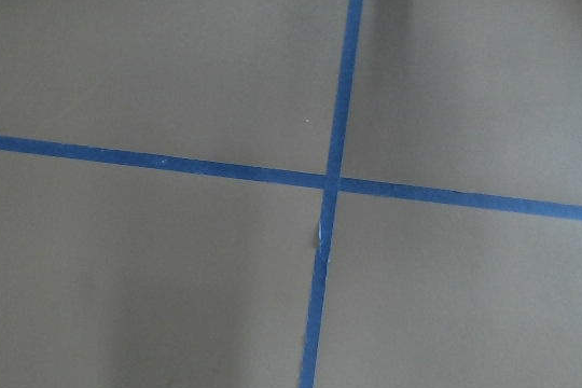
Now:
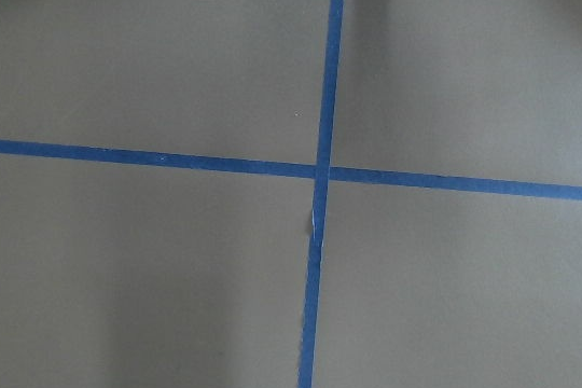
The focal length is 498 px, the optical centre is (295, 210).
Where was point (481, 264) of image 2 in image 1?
[497, 288]
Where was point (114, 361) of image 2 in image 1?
[104, 373]
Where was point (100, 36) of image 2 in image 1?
[104, 29]
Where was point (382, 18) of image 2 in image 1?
[402, 22]
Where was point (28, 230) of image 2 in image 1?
[20, 231]
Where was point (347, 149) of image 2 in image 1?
[359, 159]
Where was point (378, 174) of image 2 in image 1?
[392, 187]
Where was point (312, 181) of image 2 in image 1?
[320, 192]
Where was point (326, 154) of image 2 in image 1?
[336, 164]
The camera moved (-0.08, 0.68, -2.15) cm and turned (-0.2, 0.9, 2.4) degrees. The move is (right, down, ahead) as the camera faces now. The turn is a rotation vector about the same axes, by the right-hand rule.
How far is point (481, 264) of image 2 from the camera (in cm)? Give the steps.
In image 1: (497, 288)
Lens distortion: small
Without the rotation = (497, 288) rotated by (0.2, -0.9, -2.4) degrees = (491, 277)
Shift in y = 277 − 264 = 13 px
Pixels from centre = 277 − 210 = 67 px
Depth = (focal length × move down − pixels from centre × move ahead) / shift = (498 × 0.68 − 67 × (-2.15)) / 13 = (338.64 − (-144.05)) / 13 = 482.69 / 13 = 37.1 cm
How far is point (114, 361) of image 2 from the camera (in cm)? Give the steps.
In image 1: (104, 373)
Lens distortion: small
Without the rotation = (104, 373) rotated by (0.2, -0.9, -2.4) degrees = (102, 380)
Shift in y = 380 − 361 = 19 px
Pixels from centre = 380 − 210 = 170 px
Depth = (focal length × move down − pixels from centre × move ahead) / shift = (498 × 0.68 − 170 × (-2.15)) / 19 = (338.64 − (-365.5)) / 19 = 704.14 / 19 = 37.1 cm
